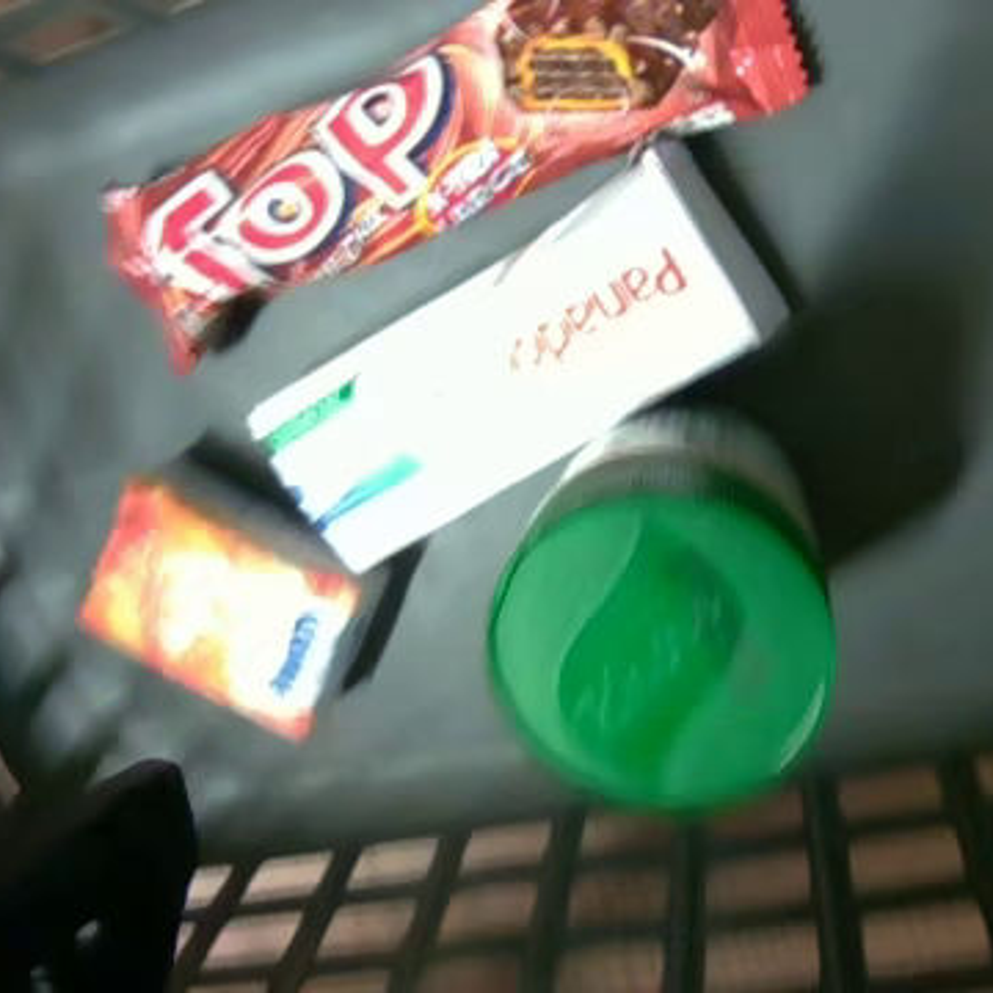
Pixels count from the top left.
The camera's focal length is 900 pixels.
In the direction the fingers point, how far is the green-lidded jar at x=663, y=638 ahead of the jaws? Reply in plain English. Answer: The remaining forward travel before the fingers are even with the green-lidded jar at x=663, y=638 is 65 millimeters.
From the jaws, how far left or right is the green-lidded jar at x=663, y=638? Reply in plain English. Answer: To line the gripper up with the green-lidded jar at x=663, y=638, it needs to move 10 millimeters to the right.
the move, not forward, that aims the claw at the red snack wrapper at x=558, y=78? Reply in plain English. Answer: Getting the TCP in line with the red snack wrapper at x=558, y=78 takes 11 millimeters to the left and 68 millimeters up.
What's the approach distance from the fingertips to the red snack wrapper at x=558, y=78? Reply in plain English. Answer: The forward distance from the fingertips along the gripper's pointing direction to the red snack wrapper at x=558, y=78 is 151 millimeters.
